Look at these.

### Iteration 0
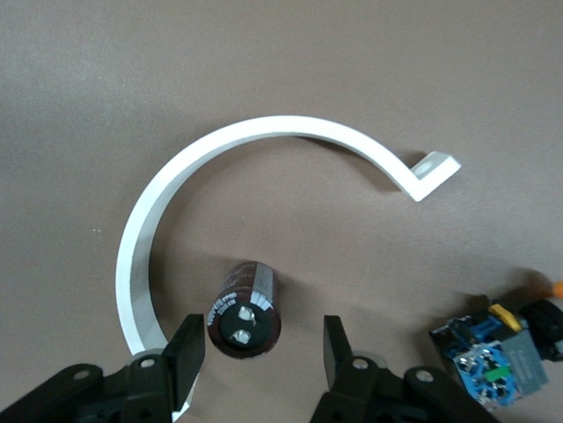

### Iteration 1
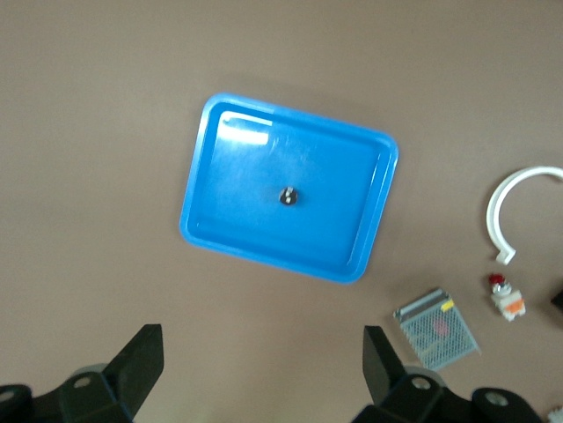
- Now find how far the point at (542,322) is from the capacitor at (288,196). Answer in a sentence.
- Measured point to point, the capacitor at (288,196) and the point at (542,322) are 20.8 in apart.
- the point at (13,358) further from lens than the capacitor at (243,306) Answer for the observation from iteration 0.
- Yes
